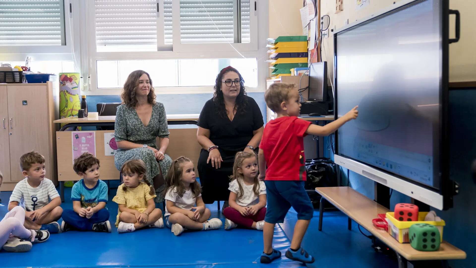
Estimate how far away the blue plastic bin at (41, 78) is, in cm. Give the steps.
Endpoints: (25, 78), (55, 78)
True size ≈ 30.1 cm
Apparent size = 55 − 25 = 30 px
Focal length ≈ 420 px
Distance = focal length × true size ÷ apparent size = 420 × 30.1 ÷ 30 = 421.4 cm
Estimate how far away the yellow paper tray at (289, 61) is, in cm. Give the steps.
Endpoints: (272, 62), (308, 61)
True size ≈ 36.6 cm
Apparent size = √((308 − 272)² + (62 − 61)²) = 36 px
Distance = focal length × true size ÷ apparent size = 420 × 36.6 ÷ 36 = 427.0 cm
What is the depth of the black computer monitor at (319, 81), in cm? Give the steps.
Endpoints: (318, 62), (317, 101)
True size ≈ 33.5 cm
Apparent size = √((318 − 317)² + (101 − 62)²) = 39 px
Distance = focal length × true size ÷ apparent size = 420 × 33.5 ÷ 39 = 360.8 cm
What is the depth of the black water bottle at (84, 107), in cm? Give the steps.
Endpoints: (82, 95), (85, 116)
True size ≈ 22.1 cm
Apparent size = √((85 − 82)² + (116 − 95)²) = 21 px
Distance = focal length × true size ÷ apparent size = 420 × 22.1 ÷ 21 = 442.0 cm
